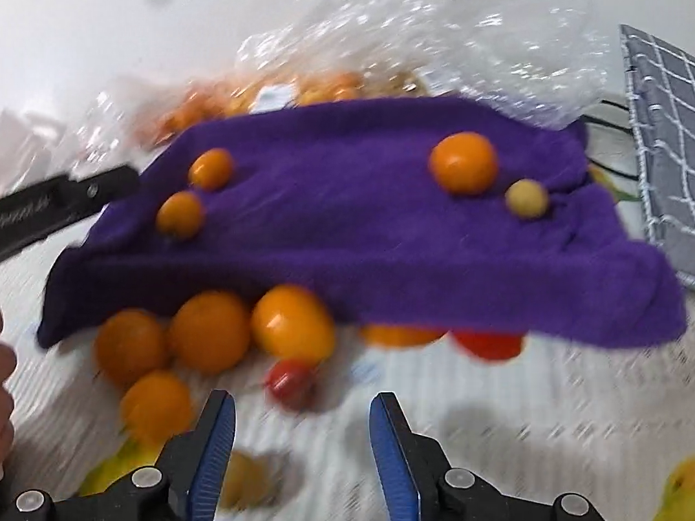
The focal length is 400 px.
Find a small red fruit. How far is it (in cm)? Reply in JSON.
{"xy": [290, 382], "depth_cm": 15.7}
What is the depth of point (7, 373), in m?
0.151
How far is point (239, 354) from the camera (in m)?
0.186
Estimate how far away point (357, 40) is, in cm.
36.6
